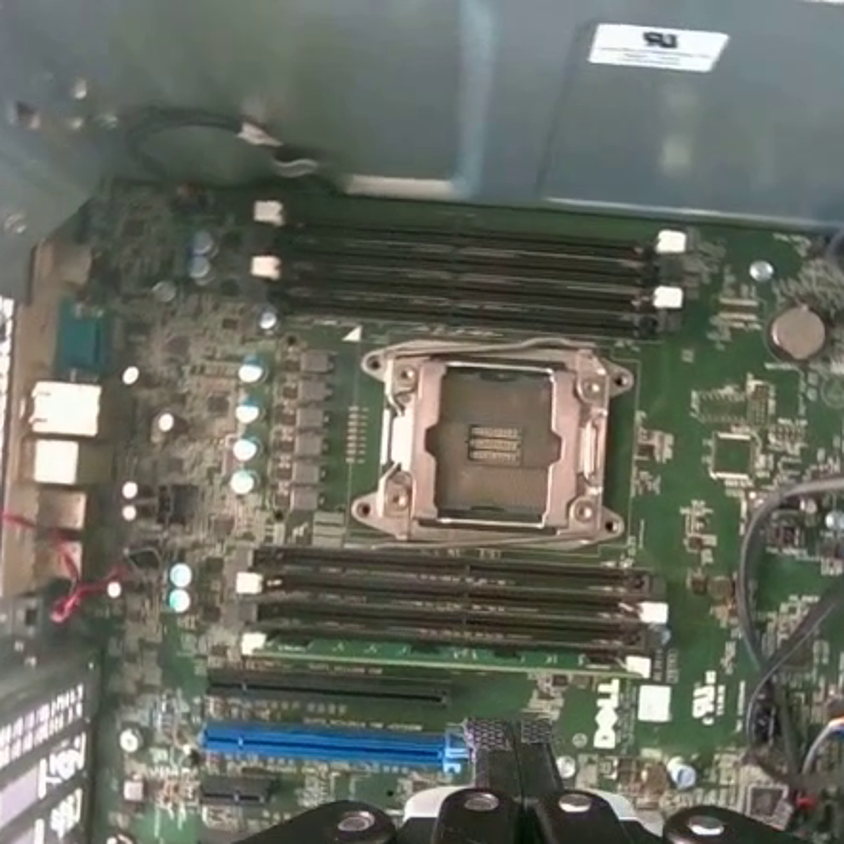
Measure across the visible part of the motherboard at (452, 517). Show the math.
True size: about 25.5 cm
Edge pixels: (88, 542), (753, 498)
Apparent size = sqrt((753 - 88)^2 + (542 - 498)^2) = 666 px
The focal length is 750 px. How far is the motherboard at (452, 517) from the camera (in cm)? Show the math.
Depth = focal length * true size / apparent size = 750 * 25.5 / 666 = 28.7 cm
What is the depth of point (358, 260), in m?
0.29
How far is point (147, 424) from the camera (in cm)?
28.7
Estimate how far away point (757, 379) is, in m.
0.29
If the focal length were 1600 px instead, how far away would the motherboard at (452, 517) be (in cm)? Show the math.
Depth = focal length * true size / apparent size = 1600 * 25.5 / 666 = 61.3 cm
